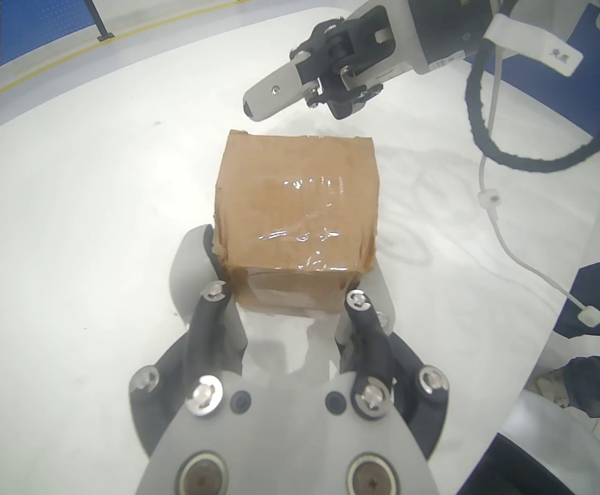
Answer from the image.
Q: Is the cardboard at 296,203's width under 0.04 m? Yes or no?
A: No.
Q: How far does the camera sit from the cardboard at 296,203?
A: 10.1 cm.
